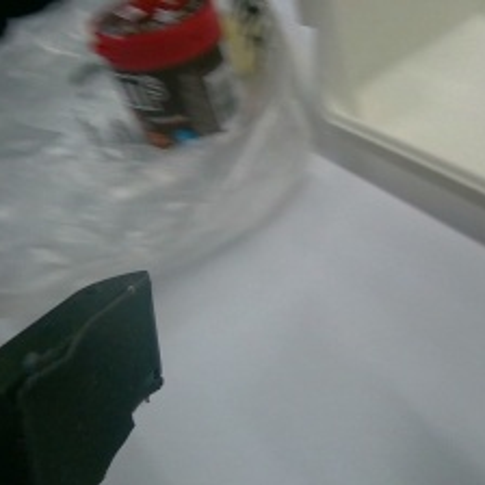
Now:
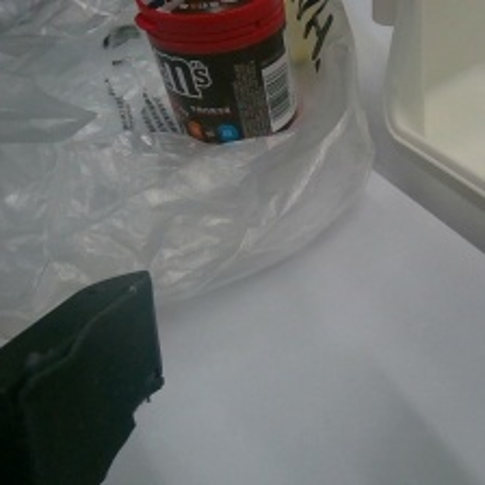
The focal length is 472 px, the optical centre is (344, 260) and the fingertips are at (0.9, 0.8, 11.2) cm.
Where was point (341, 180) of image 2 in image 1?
[279, 159]
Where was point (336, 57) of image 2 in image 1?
[270, 59]
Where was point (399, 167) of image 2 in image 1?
[337, 146]
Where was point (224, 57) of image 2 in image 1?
[170, 70]
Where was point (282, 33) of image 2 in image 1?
[220, 44]
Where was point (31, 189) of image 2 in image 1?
[10, 200]
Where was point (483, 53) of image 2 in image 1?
[412, 43]
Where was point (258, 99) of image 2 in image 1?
[203, 104]
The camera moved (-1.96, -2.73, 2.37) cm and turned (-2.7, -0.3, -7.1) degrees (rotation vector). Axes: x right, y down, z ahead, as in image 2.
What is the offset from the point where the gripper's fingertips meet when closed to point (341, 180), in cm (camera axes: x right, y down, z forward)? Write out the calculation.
In image 1: (279, 159)
Lens distortion: small
With the camera's turn undone = (279, 159) rotated by (2.7, 0.3, 7.1) degrees = (295, 128)
Disparity in y = 128 − 180 = -52 px
Pixels from centre = 128 − 260 = -132 px
Depth = (focal length × move down − pixels from centre × move ahead) ÷ disparity = (472 × (-2.73) − (-132) × 2.37) ÷ (-52) = (-1288.56 − (-312.84)) ÷ (-52) = -975.72 ÷ (-52) = 18.8 cm
Right of the camera = (x − centre x) × depth ÷ focal length = (341 − 344) × 18.8 ÷ 472 = -0.1 cm
Down from the camera = (y − centre y) × depth ÷ focal length = (180 − 260) × 18.8 ÷ 472 = -3.2 cm
From the fingertips = (right, down, depth) − fingertips = (-0.1, -3.2, 18.8) − (0.9, 0.8, 11.2) = (-1.0, -4.0, 7.6) cm
Between the fingers? no
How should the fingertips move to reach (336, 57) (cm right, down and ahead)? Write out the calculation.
In image 1: (270, 59)
Lens distortion: small
With the camera's turn undone = (270, 59) rotated by (2.7, 0.3, 7.1) degrees = (298, 25)
Disparity in x = 298 − 336 = -38 px
Pixels from centre = 298 − 344 = -46 px
Depth = (focal length × move right − pixels from centre × move ahead) ÷ disparity = (472 × (-1.96) − (-46) × 2.37) ÷ (-38) = (-925.12 − (-109.02)) ÷ (-38) = -816.1 ÷ (-38) = 21.5 cm
Right of the camera = (x − centre x) × depth ÷ focal length = (336 − 344) × 21.5 ÷ 472 = -0.4 cm
Down from the camera = (y − centre y) × depth ÷ focal length = (57 − 260) × 21.5 ÷ 472 = -9.2 cm
From the fingertips = (right, down, depth) − fingertips = (-0.4, -9.2, 21.5) − (0.9, 0.8, 11.2) = (-1.3, -10.0, 10.3) cm
Between the fingers? no
